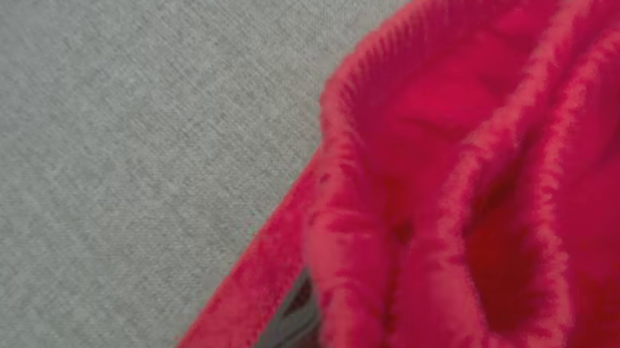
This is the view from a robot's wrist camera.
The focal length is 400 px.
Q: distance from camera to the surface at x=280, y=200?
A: Around 113 millimetres.
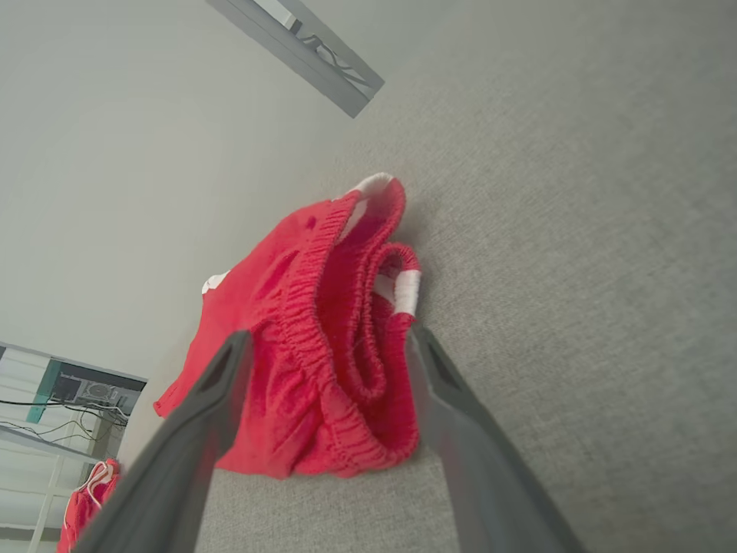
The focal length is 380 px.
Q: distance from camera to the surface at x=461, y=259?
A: Around 165 millimetres.
